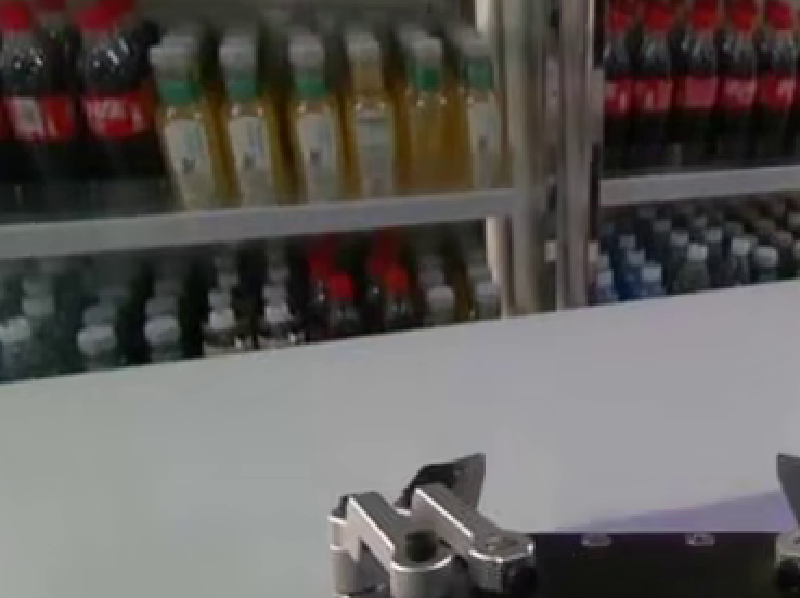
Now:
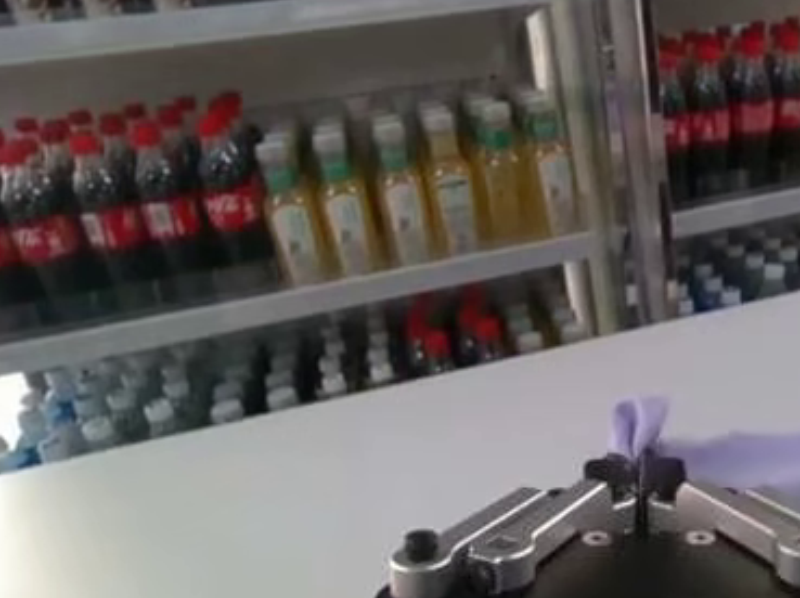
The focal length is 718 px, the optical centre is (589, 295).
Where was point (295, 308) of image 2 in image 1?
[185, 234]
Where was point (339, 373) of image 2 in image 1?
[229, 308]
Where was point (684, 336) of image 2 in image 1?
[600, 322]
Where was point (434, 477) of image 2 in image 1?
[308, 460]
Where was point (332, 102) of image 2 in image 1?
[248, 11]
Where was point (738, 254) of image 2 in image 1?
[664, 229]
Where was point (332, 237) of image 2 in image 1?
[233, 161]
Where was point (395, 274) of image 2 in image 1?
[301, 209]
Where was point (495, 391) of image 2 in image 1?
[389, 363]
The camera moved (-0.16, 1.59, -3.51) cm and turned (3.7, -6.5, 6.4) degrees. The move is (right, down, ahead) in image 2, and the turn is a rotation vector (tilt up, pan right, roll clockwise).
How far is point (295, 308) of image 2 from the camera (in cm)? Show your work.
Match in image 1: (185, 234)
Lens distortion: small
With the camera's turn undone = (185, 234) rotated by (-3.7, 6.5, -6.4) degrees = (285, 321)
Disparity in y = 321 − 308 = 13 px
Pixels from centre = 321 − 295 = 26 px
Depth = (focal length × move down − pixels from centre × move ahead) ÷ disparity = (718 × 1.59 − 26 × (-3.51)) ÷ 13 = (1141.62 − (-91.26)) ÷ 13 = 1232.88 ÷ 13 = 94.8 cm
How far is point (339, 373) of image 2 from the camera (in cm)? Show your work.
Match in image 1: (229, 308)
Lens distortion: small
With the camera's turn undone = (229, 308) rotated by (-3.7, 6.5, -6.4) degrees = (330, 387)
Disparity in y = 387 − 373 = 14 px
Pixels from centre = 387 − 295 = 92 px
Depth = (focal length × move down − pixels from centre × move ahead) ÷ disparity = (718 × 1.59 − 92 × (-3.51)) ÷ 14 = (1141.62 − (-322.92)) ÷ 14 = 1464.54 ÷ 14 = 104.6 cm
